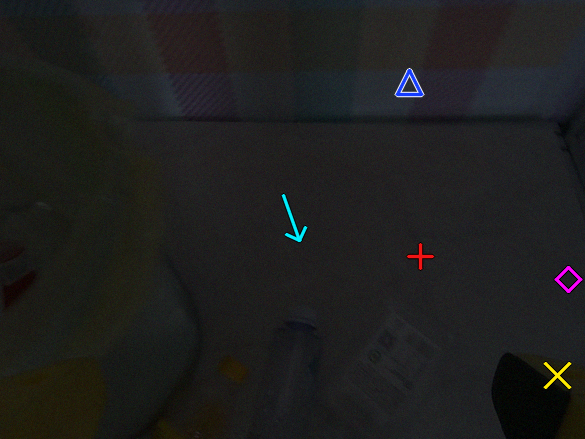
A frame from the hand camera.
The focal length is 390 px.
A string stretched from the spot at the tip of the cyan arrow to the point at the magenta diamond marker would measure 0.323 m.
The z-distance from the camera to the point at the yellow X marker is 0.076 m.
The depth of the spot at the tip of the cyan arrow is 0.499 m.
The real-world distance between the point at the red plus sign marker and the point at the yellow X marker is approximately 0.419 m.
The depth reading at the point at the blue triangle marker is 0.552 m.
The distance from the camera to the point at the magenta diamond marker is 0.459 m.
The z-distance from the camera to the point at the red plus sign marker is 0.481 m.
